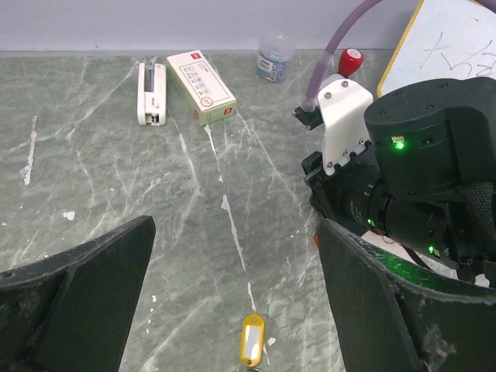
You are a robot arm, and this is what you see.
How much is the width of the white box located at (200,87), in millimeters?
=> I'd put it at 62 mm.
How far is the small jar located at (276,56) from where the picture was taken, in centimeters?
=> I'd estimate 47.9 cm.
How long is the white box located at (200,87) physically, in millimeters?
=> It comes to about 117 mm.
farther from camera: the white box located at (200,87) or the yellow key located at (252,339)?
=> My answer is the white box.
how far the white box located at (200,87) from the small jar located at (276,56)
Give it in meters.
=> 0.141 m
